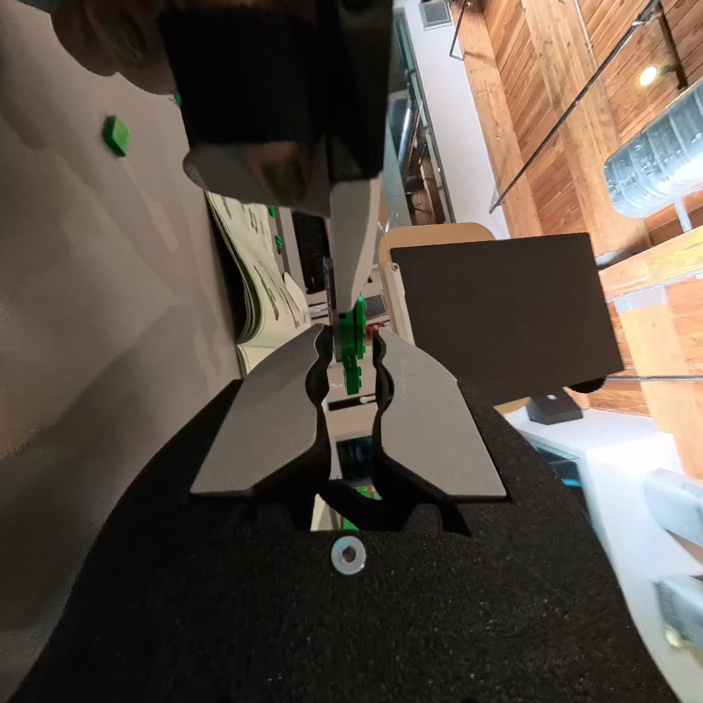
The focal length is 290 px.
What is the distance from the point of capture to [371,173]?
8.2 cm

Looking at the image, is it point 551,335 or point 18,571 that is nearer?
point 18,571

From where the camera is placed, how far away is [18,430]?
2.81 inches

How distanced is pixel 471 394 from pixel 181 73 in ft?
0.357

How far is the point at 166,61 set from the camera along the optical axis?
83 mm

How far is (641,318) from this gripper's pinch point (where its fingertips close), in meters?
3.466

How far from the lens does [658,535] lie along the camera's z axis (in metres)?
2.363

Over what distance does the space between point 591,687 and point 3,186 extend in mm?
157

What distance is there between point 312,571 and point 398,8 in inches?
259.84

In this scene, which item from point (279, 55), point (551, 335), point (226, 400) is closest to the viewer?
point (279, 55)

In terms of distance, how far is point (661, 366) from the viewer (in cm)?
248.6

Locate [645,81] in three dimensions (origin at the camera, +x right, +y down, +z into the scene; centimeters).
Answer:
(214.7, -196.8, 215.2)

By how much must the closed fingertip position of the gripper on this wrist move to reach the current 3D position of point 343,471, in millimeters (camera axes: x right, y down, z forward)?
(-116, 1706, 4017)

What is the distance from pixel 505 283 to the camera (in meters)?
0.526

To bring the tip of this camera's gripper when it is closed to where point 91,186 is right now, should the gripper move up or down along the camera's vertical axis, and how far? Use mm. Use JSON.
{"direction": "up", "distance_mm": 52}

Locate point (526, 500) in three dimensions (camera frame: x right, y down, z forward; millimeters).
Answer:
(37, 31, 62)

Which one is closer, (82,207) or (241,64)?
(241,64)

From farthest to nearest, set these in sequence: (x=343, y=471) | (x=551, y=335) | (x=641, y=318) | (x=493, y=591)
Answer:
(x=343, y=471) → (x=641, y=318) → (x=551, y=335) → (x=493, y=591)

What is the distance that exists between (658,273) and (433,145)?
327.5 centimetres

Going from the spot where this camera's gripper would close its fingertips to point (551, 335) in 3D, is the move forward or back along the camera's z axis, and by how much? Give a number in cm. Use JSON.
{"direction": "forward", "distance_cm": 39.5}

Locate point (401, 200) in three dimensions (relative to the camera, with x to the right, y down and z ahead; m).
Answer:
(0.699, -2.107, 4.124)

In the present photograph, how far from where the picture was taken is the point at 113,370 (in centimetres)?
10.2

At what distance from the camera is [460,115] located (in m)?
4.114

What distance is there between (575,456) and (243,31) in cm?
331.2

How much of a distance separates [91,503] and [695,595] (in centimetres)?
374.1

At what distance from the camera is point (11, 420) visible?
0.232ft
